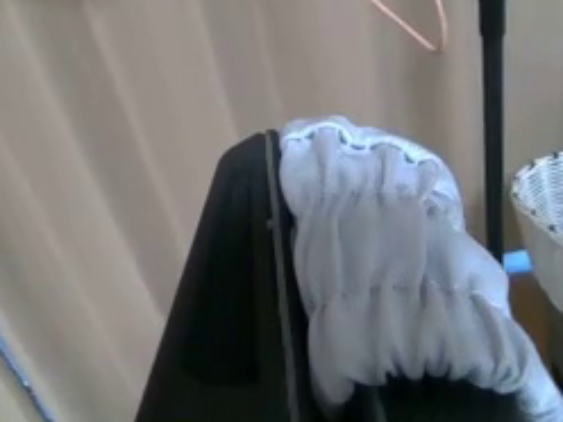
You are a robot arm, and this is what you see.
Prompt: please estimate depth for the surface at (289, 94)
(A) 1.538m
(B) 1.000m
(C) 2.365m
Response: B

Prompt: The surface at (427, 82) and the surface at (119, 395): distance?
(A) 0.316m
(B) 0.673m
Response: B

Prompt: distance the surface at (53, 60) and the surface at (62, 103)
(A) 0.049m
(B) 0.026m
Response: A

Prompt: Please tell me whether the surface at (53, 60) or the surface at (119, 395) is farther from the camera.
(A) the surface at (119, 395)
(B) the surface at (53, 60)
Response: A

